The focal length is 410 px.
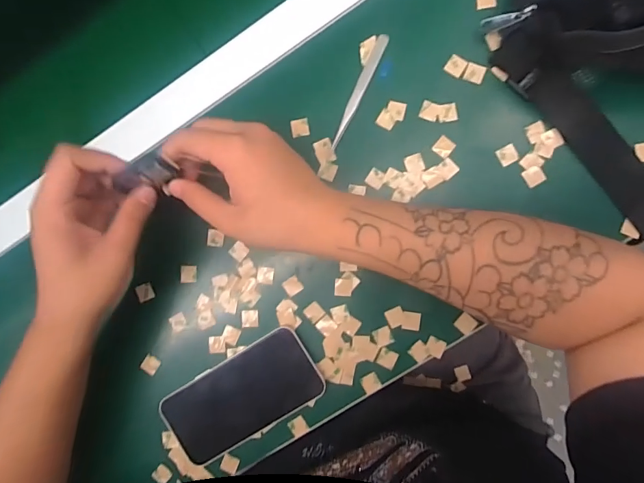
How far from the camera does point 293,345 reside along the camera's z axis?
0.369 metres

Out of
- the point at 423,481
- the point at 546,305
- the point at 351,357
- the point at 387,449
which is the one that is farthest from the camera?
the point at 423,481

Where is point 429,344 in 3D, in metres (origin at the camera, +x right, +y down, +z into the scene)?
(0.095, 0.091, 0.364)

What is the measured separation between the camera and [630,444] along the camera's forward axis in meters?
0.223

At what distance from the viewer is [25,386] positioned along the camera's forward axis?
30.5cm

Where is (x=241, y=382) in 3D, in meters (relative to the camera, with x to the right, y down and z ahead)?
(-0.074, 0.130, 0.378)

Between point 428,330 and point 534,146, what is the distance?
182 mm

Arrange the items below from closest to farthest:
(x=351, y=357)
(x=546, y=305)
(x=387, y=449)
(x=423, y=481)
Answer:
(x=546, y=305)
(x=387, y=449)
(x=351, y=357)
(x=423, y=481)

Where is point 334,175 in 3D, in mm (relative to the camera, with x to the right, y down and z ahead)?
(11, -59, 367)

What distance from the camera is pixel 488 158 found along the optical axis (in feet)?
1.165

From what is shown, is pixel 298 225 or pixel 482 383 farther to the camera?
pixel 482 383

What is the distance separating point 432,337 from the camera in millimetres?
365

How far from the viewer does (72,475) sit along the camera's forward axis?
379 millimetres

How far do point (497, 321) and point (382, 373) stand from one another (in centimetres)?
11.7

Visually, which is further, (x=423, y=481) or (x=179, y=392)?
(x=423, y=481)

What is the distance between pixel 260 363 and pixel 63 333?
0.159 metres

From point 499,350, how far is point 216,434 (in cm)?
31.6

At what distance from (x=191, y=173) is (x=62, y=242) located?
10.1cm

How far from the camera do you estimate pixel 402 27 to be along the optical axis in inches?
14.20

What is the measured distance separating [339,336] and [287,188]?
6.14 inches

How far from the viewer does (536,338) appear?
0.971 ft

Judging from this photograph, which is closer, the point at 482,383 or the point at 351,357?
the point at 351,357

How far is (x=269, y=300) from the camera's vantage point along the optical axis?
37.9 centimetres
